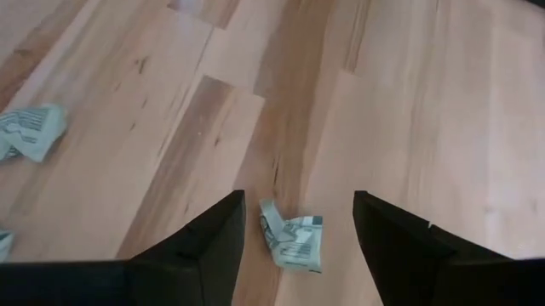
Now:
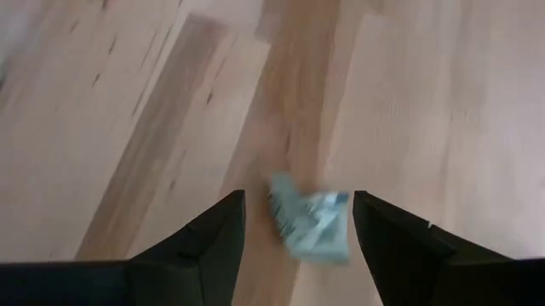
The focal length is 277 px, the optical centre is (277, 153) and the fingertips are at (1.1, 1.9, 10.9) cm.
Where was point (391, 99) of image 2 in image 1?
[361, 141]
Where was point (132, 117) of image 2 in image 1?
[157, 157]
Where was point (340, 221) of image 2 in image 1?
[316, 238]
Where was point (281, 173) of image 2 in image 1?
[270, 199]
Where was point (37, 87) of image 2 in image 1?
[89, 134]
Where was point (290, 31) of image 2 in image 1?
[281, 88]
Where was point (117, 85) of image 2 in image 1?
[148, 131]
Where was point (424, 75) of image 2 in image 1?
[389, 121]
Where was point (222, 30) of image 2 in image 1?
[228, 87]
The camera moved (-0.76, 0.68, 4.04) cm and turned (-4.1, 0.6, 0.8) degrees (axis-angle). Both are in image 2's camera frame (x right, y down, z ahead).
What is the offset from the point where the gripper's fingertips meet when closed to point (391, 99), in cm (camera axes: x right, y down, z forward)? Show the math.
Same point in image 1: (361, 141)
Lens distortion: small
Without the rotation = (361, 141) rotated by (4.1, -0.6, -0.8) degrees = (358, 120)
Shift in x = 358 − 391 = -33 px
Pixels from centre = 358 − 277 = 81 px
Depth = (focal length × move right − pixels from centre × move ahead) ÷ shift = (277 × (-0.76) − 81 × 4.04) ÷ (-33) = (-210.52 − 327.24) ÷ (-33) = -537.76 ÷ (-33) = 16.3 cm
Right of the camera = (x − centre x) × depth ÷ focal length = (391 − 277) × 16.3 ÷ 277 = 6.7 cm
Down from the camera = (y − centre y) × depth ÷ focal length = (99 − 153) × 16.3 ÷ 277 = -3.2 cm
From the fingertips = (right, down, depth) − fingertips = (6.7, -3.2, 16.3) − (1.1, 1.9, 10.9) = (5.6, -5.1, 5.4) cm
Between the fingers? no
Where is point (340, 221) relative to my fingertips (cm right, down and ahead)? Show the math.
Same point in image 1: (316, 238)
Lens distortion: small
Without the rotation = (316, 238) rotated by (4.1, -0.6, -0.8) degrees = (313, 216)
Shift in x = 313 − 340 = -27 px
Pixels from centre = 313 − 277 = 36 px
Depth = (focal length × move right − pixels from centre × move ahead) ÷ shift = (277 × (-0.76) − 36 × 4.04) ÷ (-27) = (-210.52 − 145.44) ÷ (-27) = -355.96 ÷ (-27) = 13.2 cm
Right of the camera = (x − centre x) × depth ÷ focal length = (340 − 277) × 13.2 ÷ 277 = 3.0 cm
Down from the camera = (y − centre y) × depth ÷ focal length = (221 − 153) × 13.2 ÷ 277 = 3.2 cm
From the fingertips = (right, down, depth) − fingertips = (3.0, 3.2, 13.2) − (1.1, 1.9, 10.9) = (1.9, 1.3, 2.3) cm
Between the fingers? no
